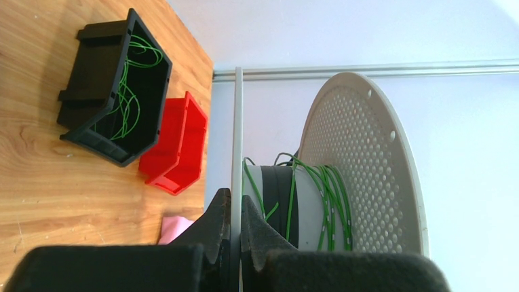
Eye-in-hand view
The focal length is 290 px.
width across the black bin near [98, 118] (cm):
13
